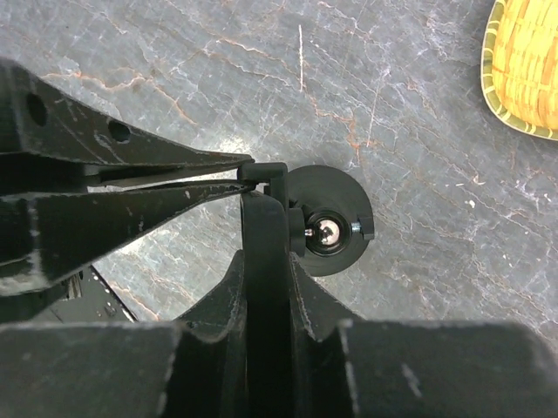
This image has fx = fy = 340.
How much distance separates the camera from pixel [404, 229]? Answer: 35.1 cm.
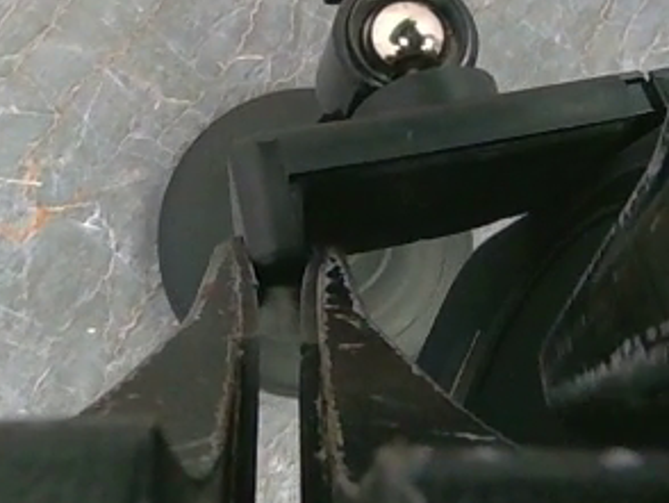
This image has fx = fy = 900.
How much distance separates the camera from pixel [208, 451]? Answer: 7.1 cm.
